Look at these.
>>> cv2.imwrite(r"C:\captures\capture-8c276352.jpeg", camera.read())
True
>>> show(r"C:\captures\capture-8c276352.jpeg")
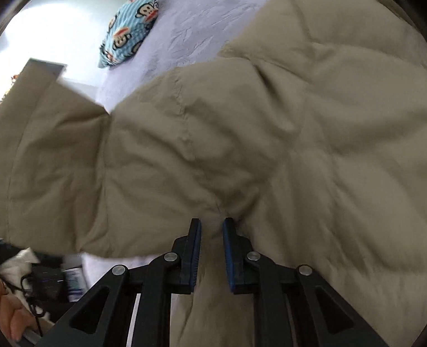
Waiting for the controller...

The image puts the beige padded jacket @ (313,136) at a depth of 3.7 in.
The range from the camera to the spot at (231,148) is 4.6 in.
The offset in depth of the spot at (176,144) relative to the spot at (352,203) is 2.5 in.
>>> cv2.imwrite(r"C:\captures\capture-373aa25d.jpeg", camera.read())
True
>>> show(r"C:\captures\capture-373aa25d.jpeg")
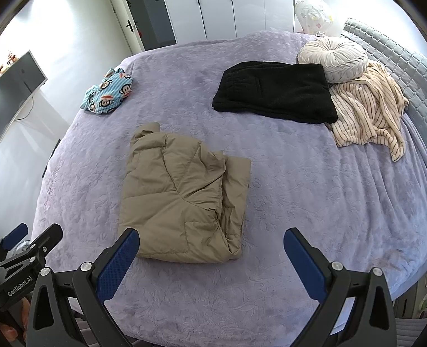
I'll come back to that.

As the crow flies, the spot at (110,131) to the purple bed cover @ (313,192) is 29.3 in.
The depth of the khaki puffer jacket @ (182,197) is 12.3 in.
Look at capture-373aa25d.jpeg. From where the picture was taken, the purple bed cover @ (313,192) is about 15.1 in away.
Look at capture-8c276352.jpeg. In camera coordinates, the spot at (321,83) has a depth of 3.6 in.
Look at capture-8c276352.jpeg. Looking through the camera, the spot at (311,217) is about 3.5 in away.
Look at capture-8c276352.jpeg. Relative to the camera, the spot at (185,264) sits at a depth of 2.9 in.
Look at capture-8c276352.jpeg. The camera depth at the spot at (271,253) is 3.8 in.
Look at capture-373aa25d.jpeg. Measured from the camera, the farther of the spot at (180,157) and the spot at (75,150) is the spot at (75,150).
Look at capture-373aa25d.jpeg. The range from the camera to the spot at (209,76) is 27.1 in.
